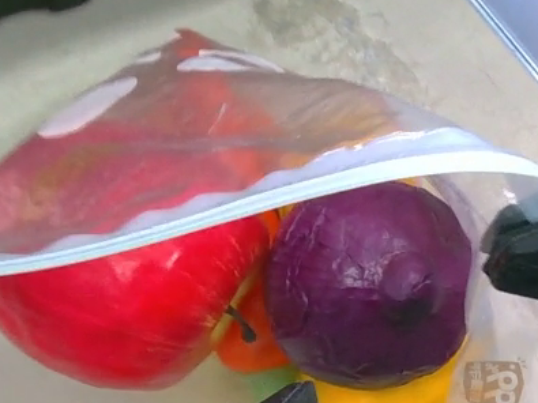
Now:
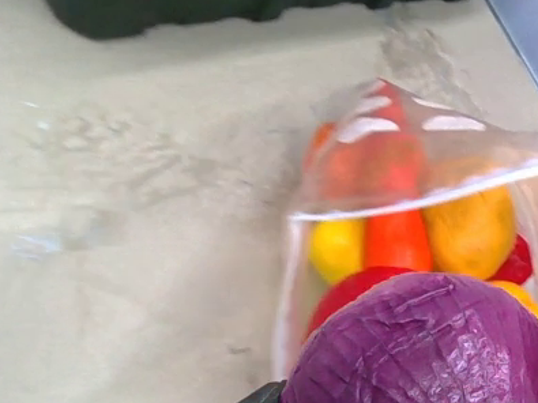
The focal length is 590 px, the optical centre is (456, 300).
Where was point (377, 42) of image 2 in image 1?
[248, 2]
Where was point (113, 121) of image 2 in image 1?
out of view
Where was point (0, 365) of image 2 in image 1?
out of view
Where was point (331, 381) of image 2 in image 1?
moved
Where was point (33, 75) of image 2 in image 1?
out of view
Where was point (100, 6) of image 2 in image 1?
out of view
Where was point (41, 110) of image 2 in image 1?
out of view
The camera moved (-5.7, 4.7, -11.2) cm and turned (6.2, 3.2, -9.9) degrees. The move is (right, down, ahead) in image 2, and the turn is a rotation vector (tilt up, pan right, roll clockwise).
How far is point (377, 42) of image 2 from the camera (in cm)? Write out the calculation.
Match in image 1: (248, 2)
Lens distortion: small
Without the rotation = (248, 2) rotated by (-6.2, -3.2, 9.9) degrees = (270, 41)
Disparity in x = 270 - 377 = -107 px
Pixels from centre = 270 - 456 = -186 px
Depth = (focal length × move right - pixels from centre × move ahead) / disparity = (590 × (-5.7) - (-186) × (-11.2)) / (-107) = (-3363 - 2083.2) / (-107) = -5446.2 / (-107) = 50.9 cm
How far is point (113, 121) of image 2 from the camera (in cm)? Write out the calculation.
Match in image 1: out of view, so can't triangulate
Depth by eye ≈ 34.8 cm
